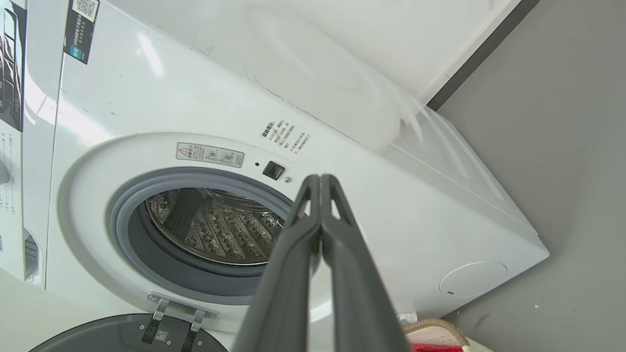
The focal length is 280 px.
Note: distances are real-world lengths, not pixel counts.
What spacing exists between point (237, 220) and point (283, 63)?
0.612m

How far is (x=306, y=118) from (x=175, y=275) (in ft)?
1.458

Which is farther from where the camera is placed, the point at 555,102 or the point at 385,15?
the point at 385,15

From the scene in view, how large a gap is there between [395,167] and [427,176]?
0.065 metres

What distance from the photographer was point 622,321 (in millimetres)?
355

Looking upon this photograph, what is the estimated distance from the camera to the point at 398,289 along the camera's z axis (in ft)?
1.660

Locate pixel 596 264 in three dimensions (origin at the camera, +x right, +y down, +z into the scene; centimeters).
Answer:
(43.0, 13.4, 40.7)

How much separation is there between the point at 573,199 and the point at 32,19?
2.542 ft

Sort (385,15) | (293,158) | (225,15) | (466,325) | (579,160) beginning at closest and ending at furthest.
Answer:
(293,158), (225,15), (579,160), (466,325), (385,15)

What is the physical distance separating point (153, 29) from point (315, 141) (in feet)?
0.615

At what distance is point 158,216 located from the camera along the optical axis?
23.29 inches

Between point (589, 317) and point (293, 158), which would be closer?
point (293, 158)

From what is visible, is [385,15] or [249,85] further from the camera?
[385,15]

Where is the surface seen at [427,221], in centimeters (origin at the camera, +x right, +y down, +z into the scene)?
(16.1, 6.4, 39.7)

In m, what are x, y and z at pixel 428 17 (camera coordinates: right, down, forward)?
(0.325, -0.446, 0.772)

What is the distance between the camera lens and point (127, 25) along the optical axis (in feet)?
0.818

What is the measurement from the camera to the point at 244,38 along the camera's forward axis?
1.167ft

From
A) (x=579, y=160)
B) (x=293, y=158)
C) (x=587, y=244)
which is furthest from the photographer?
(x=579, y=160)

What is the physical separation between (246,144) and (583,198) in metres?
0.557

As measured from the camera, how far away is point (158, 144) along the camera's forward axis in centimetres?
34.8

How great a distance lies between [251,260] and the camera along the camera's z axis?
26.53 inches

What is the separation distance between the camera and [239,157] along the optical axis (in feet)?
1.177

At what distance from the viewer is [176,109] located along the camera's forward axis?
0.980ft
